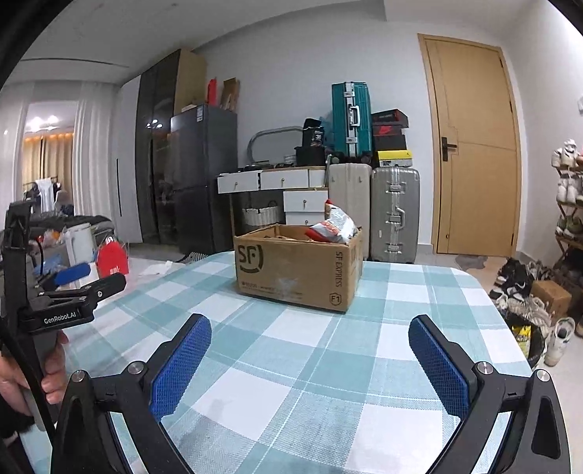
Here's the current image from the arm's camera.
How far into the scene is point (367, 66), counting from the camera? 198.5 cm
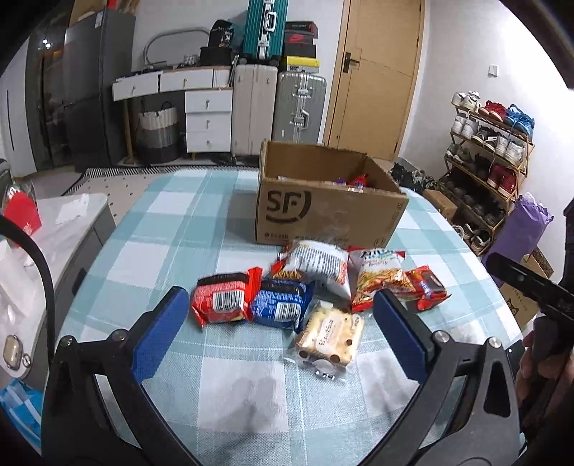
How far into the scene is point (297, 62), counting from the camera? 163.4 cm
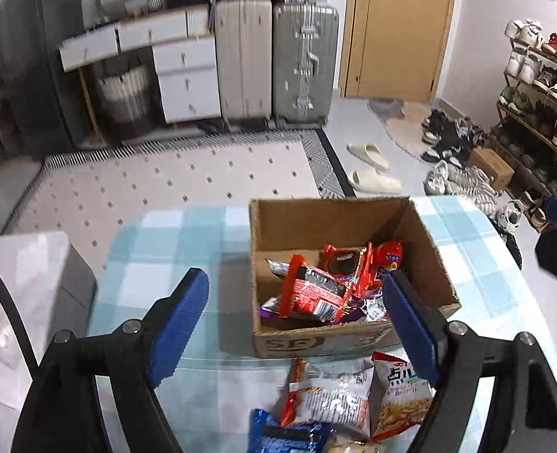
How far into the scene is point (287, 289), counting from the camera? 29.4 cm
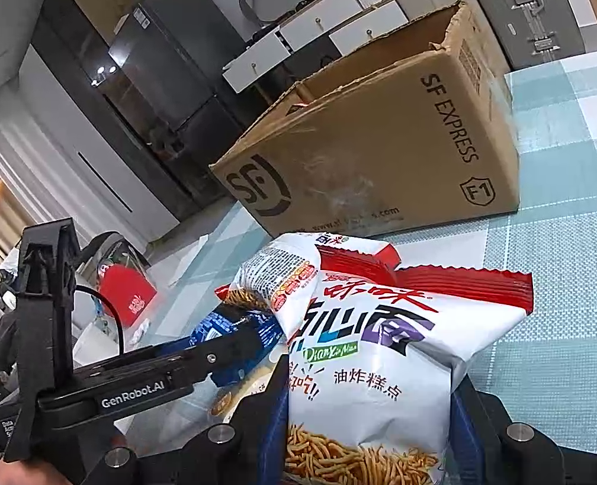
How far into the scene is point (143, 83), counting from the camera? 230.0 cm
